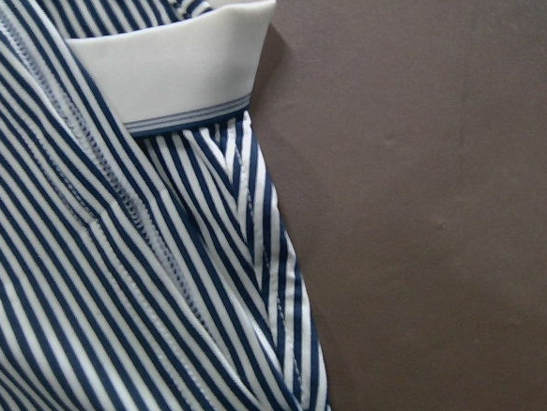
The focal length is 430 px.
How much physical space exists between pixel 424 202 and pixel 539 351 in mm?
63

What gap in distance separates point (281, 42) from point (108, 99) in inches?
2.85

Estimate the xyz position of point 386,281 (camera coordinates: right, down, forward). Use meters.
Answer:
(0.041, 0.027, 0.157)

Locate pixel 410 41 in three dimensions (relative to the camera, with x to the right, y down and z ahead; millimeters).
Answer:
(53, -63, 166)

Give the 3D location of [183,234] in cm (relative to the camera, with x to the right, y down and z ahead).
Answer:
(-3.4, 1.1, 16.6)

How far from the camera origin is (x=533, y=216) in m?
0.151

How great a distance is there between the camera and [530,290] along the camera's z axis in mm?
148

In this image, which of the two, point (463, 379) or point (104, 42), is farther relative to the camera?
point (104, 42)

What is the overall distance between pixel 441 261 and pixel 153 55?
0.131 metres

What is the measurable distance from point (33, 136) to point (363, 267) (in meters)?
0.142

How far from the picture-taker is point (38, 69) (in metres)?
0.180

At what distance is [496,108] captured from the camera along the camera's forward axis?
0.517 ft

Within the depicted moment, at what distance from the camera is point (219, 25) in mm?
155

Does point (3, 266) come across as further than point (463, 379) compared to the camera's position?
Yes

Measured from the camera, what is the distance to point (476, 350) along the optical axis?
149 millimetres

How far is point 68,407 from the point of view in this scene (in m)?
0.159

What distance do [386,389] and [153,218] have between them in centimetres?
10.6

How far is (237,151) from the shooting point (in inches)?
6.28

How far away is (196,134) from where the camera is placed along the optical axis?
6.45 inches

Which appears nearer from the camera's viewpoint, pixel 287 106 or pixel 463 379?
pixel 463 379
